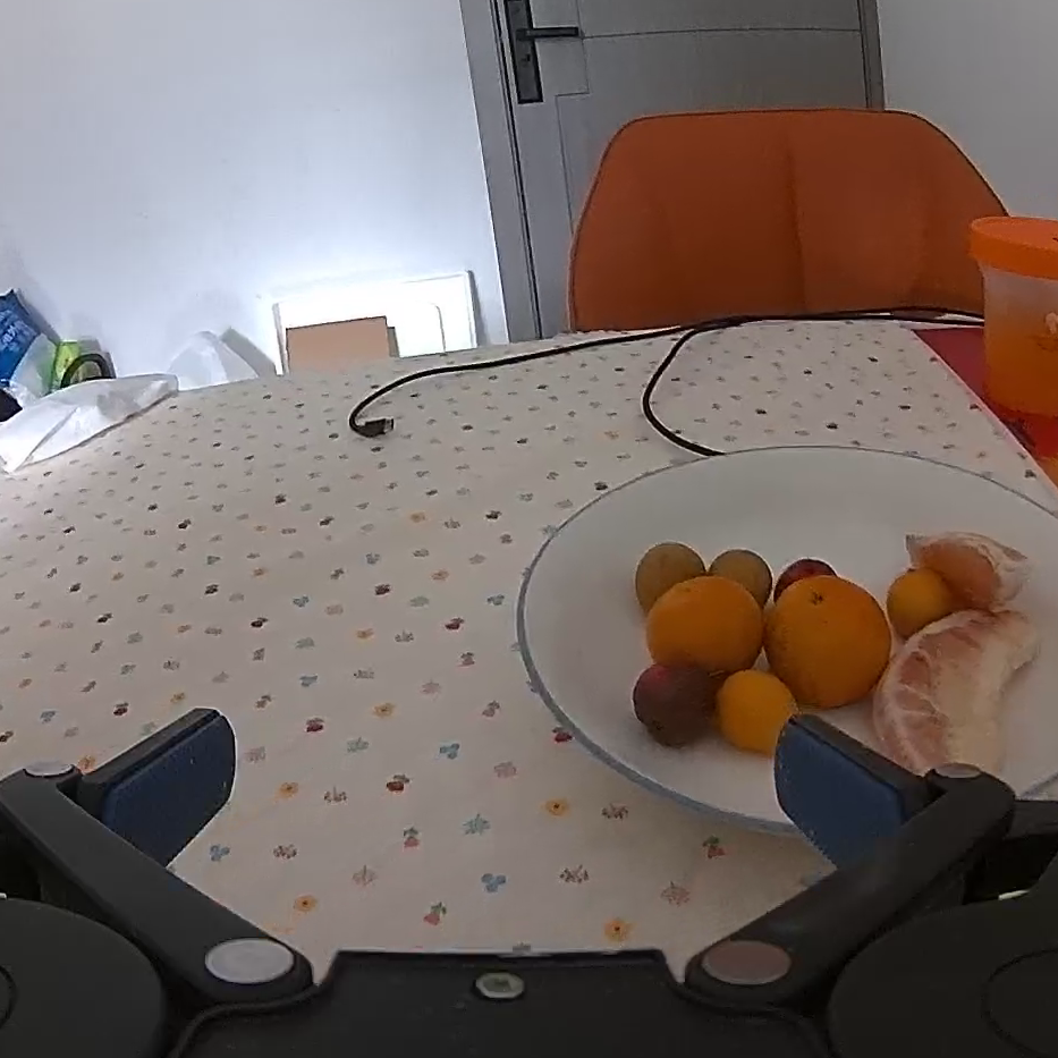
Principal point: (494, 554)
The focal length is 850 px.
Input: position of the orange-lidded cup wrt camera, x right, y up, z backward, units metres?
Output: 0.309, 0.134, -0.389
